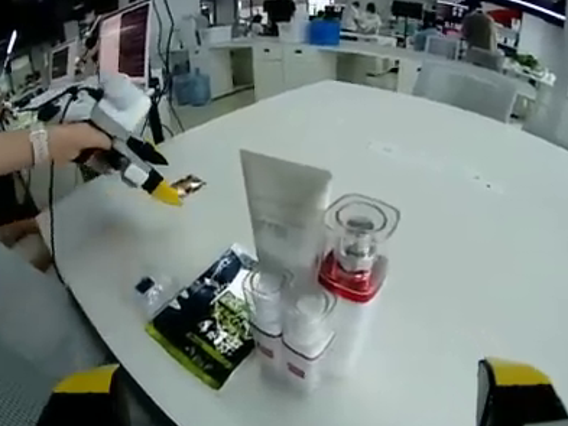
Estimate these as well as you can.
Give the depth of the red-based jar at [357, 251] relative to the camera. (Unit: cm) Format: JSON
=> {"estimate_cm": 16.3}
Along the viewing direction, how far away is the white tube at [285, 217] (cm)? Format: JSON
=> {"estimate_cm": 18.0}
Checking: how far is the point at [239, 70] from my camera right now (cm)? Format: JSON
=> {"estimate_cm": 369.5}
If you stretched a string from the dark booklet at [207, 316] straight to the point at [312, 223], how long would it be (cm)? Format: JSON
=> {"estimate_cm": 18.8}
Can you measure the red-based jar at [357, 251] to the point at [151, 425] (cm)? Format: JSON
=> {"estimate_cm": 24.2}
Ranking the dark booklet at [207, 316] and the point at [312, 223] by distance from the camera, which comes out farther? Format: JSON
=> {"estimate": "dark booklet at [207, 316]"}
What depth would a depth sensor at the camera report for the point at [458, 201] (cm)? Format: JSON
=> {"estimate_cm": 44.8}
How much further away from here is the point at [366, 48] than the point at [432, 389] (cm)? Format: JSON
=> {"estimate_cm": 222.5}
